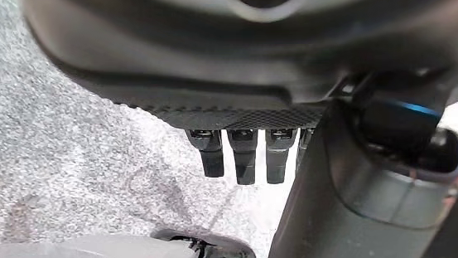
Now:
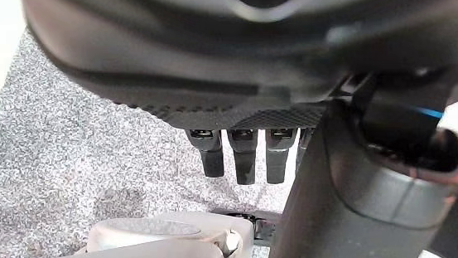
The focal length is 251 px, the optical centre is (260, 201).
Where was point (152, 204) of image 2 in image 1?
[91, 218]
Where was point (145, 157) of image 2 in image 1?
[90, 165]
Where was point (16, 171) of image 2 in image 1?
out of view
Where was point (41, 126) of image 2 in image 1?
out of view
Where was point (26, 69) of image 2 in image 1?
out of view
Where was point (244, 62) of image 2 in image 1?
on the gripper
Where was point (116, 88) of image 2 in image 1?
on the gripper
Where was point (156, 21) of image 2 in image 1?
on the gripper
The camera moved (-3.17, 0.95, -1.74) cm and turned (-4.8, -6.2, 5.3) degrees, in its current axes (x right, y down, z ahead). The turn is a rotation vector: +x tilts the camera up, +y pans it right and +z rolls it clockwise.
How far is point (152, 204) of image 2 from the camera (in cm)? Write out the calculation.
In image 1: (91, 218)
Lens distortion: small
Corrected for the turn = (91, 218) rotated by (4.8, 6.2, -5.3) degrees = (130, 210)
Parallax in x = 130 - 152 = -22 px
Pixels from centre = 130 - 260 = -130 px
Depth = (focal length · move right - pixels from centre · move ahead) / parallax = (251 · (-3.17) - (-130) · (-1.74)) / (-22) = (-795.67 - 226.2) / (-22) = -1021.87 / (-22) = 46.4 cm
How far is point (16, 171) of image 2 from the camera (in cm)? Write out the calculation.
In image 1: out of view, so can't triangulate
Depth by eye ≈ 43.1 cm
